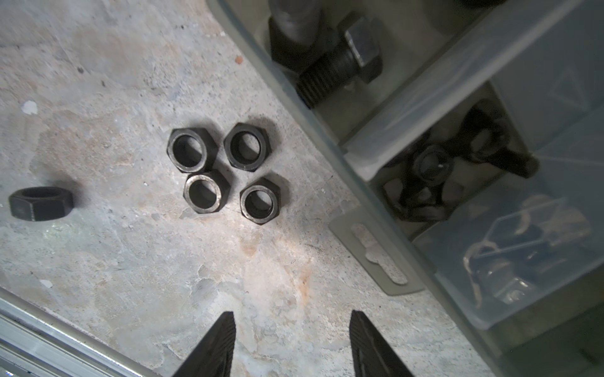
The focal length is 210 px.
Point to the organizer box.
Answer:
(326, 144)

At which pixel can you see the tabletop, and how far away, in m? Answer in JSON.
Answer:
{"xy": [131, 261], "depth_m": 0.141}

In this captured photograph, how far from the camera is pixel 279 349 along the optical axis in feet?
0.516

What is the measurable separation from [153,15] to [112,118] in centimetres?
5.3

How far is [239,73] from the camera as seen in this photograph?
0.347 feet

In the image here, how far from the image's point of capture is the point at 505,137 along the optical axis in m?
0.097

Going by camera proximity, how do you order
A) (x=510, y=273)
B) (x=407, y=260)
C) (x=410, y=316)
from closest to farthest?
(x=407, y=260)
(x=510, y=273)
(x=410, y=316)

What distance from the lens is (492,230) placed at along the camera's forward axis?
0.326 feet

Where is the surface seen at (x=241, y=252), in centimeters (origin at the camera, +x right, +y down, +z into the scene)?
(-3.2, 3.0, 13.5)

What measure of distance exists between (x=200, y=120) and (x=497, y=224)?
0.153 metres

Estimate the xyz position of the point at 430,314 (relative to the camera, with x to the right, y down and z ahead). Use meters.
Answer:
(0.093, 0.070, 0.142)

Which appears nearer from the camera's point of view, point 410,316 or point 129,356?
point 410,316

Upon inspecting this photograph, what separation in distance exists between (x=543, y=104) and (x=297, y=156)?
0.119 m

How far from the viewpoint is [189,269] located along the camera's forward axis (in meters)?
0.140

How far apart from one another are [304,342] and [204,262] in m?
0.090

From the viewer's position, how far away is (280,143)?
0.376 feet

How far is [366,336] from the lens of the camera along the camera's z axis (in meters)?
0.075

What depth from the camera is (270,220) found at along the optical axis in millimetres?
128

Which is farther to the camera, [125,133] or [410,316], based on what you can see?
[410,316]
